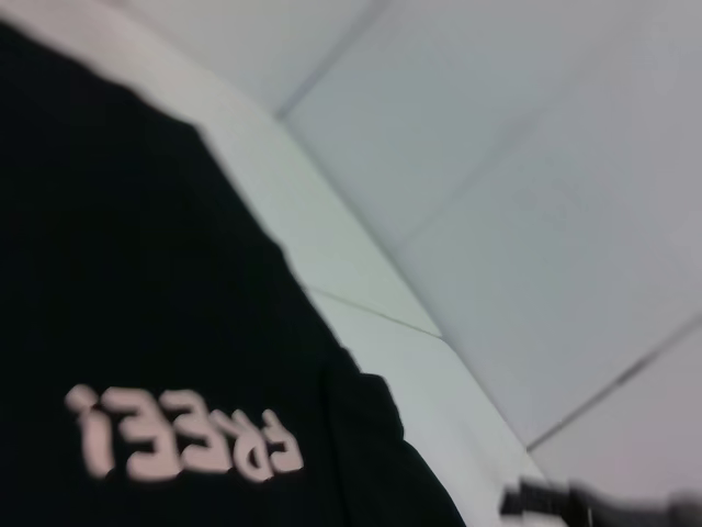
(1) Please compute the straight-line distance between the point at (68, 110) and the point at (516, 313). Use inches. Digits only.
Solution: 27.3
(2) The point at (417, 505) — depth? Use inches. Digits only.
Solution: 21.0
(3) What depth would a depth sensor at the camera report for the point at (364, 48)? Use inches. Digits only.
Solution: 48.7
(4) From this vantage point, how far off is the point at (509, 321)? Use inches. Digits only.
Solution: 40.0
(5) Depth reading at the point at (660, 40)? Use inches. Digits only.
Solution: 38.2
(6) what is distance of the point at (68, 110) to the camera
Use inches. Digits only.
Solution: 22.1
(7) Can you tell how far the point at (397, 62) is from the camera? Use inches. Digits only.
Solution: 47.1
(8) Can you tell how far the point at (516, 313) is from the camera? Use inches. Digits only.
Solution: 39.8
